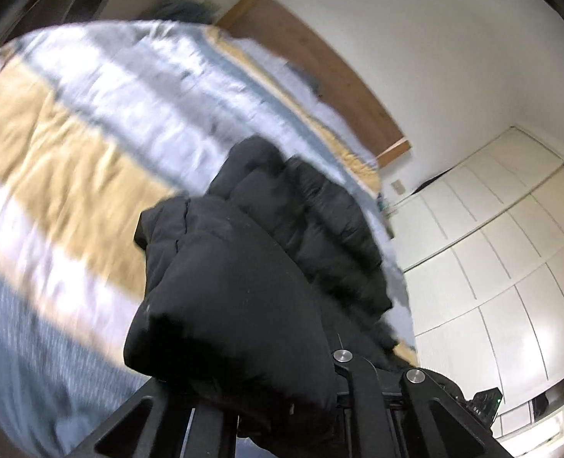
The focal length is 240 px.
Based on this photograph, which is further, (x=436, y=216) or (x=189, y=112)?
(x=436, y=216)

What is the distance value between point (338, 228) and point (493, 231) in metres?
1.707

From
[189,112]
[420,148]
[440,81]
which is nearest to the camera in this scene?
[189,112]

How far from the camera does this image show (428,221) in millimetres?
1812

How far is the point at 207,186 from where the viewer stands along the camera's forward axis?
0.385 metres

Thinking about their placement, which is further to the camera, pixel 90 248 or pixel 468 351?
pixel 468 351

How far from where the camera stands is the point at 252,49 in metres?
1.225

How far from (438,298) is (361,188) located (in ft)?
3.175

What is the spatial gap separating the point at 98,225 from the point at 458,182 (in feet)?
7.983

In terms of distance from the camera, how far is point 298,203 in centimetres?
39.9

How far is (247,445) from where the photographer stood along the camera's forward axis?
17.9 centimetres

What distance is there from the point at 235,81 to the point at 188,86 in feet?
1.252

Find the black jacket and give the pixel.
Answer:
(238, 294)

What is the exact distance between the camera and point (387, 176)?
205.4cm

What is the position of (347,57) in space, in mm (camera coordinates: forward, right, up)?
(1413, 474, 1324)

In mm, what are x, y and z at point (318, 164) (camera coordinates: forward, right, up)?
(992, 156, 279)

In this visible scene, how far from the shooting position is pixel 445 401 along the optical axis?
0.045 meters

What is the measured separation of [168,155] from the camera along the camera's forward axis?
35.1 cm
